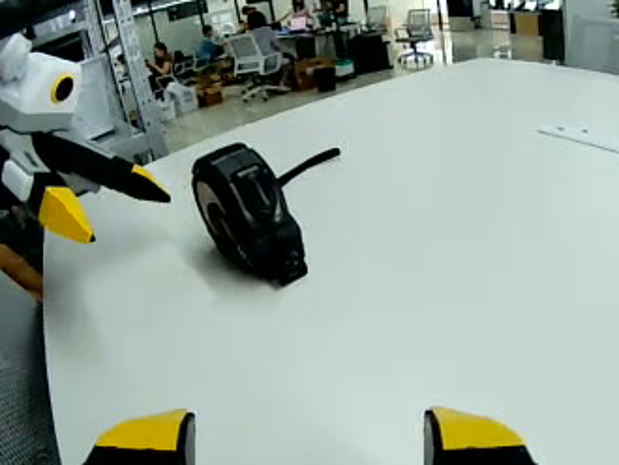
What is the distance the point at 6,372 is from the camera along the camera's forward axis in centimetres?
21.2

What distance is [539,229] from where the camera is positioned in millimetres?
267

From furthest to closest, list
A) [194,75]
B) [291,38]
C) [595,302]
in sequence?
[194,75] > [291,38] > [595,302]

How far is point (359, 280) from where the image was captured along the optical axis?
10.26 inches

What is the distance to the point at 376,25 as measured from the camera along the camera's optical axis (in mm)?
4996

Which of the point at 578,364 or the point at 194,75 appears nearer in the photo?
the point at 578,364

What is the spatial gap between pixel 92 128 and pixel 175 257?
1.022 metres

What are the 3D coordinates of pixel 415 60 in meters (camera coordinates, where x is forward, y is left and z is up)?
(4.690, -1.373, 2.225)

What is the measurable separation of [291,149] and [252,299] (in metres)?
0.304

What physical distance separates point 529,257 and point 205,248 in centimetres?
25.8

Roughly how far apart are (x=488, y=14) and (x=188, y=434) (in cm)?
650.8

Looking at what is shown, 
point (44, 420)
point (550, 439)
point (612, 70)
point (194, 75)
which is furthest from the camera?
point (194, 75)

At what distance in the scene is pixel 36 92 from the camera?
0.250m

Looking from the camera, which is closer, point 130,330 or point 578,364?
point 578,364

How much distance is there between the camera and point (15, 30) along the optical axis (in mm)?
1061

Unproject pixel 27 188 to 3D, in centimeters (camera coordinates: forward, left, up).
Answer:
(23.2, 20.2, 3.1)

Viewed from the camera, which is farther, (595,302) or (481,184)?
(481,184)

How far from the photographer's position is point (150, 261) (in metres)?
0.332

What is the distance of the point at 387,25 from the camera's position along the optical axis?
500.9 cm

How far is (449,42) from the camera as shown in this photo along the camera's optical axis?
4.897m

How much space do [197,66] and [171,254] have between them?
18.422 ft

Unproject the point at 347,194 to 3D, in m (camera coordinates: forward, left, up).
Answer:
(0.374, -0.036, 0.036)

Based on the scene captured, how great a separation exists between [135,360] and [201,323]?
0.167ft
